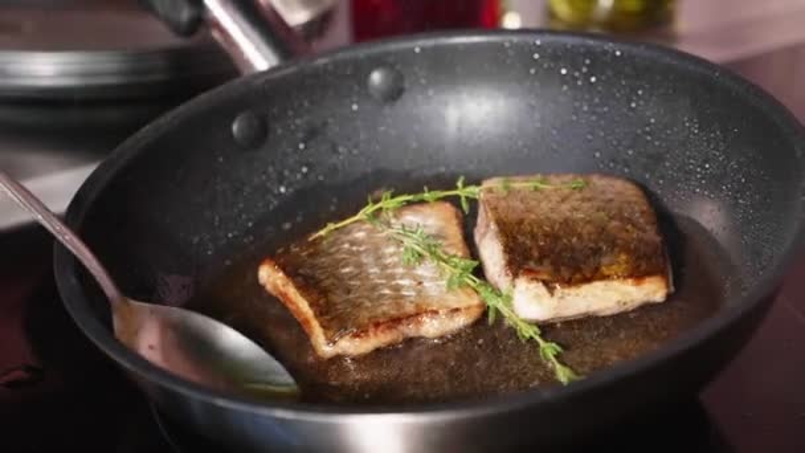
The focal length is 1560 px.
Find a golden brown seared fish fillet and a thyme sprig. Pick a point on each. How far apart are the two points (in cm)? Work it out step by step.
Golden brown seared fish fillet: at (372, 285), depth: about 55.3 cm
Thyme sprig: at (438, 195), depth: about 59.0 cm
Gap across the image: about 4.1 cm
Depth gap = 59.0 - 55.3 = 3.7 cm
Total distance = sqrt(gap across the image^2 + depth gap^2) = sqrt(4.1^2 + 3.7^2) = 5.5 cm
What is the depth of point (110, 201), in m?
0.555
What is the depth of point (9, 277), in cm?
61.4
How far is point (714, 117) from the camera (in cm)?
57.5
